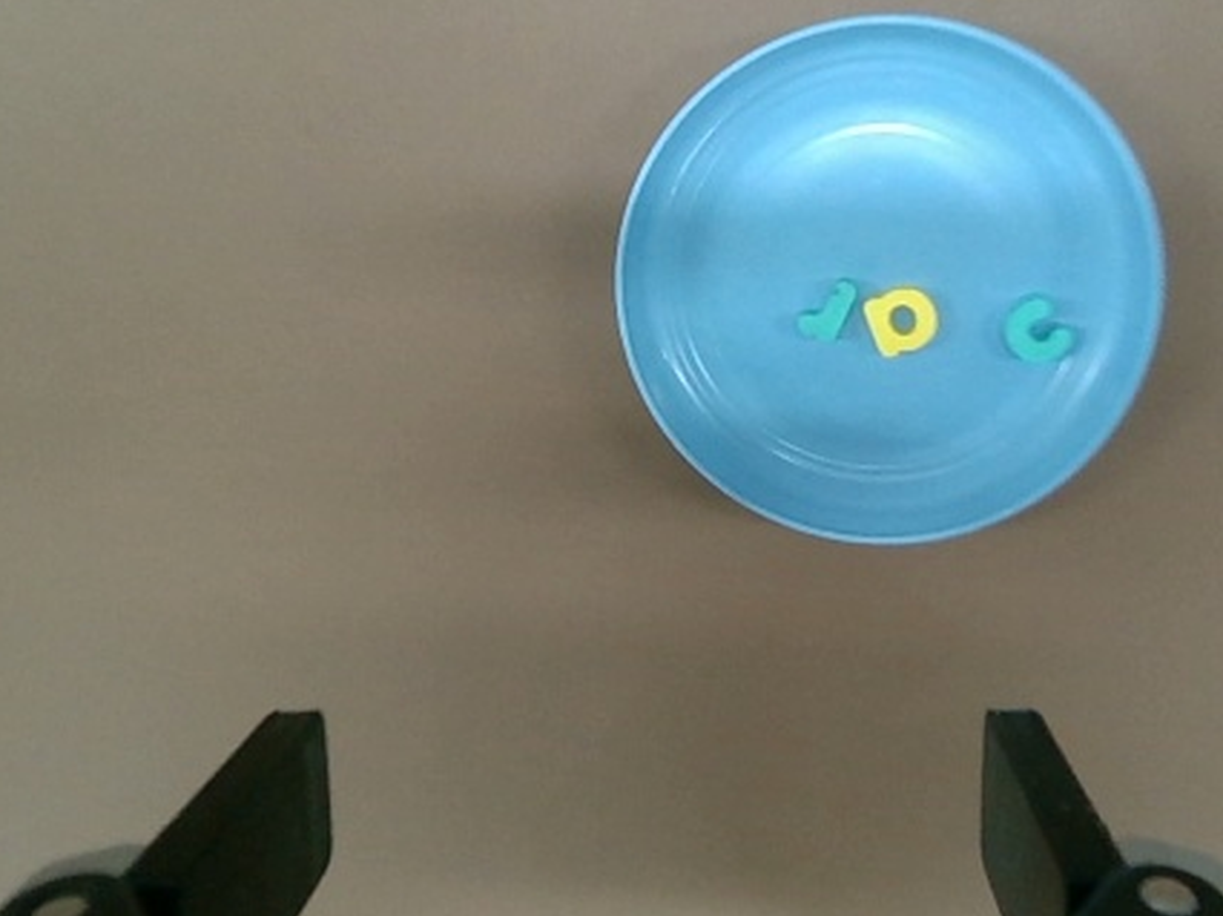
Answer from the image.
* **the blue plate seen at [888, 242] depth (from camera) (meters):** 0.423
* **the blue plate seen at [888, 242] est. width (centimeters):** 19.7
